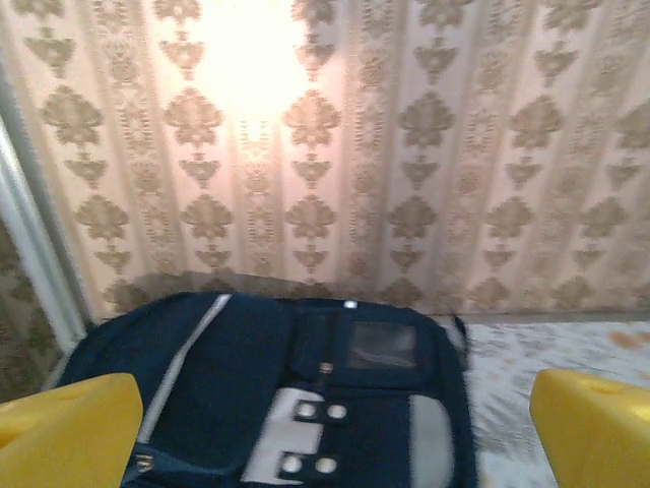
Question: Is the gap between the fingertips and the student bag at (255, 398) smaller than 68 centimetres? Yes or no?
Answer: Yes

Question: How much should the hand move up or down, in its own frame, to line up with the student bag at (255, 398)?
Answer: 25.4 centimetres down

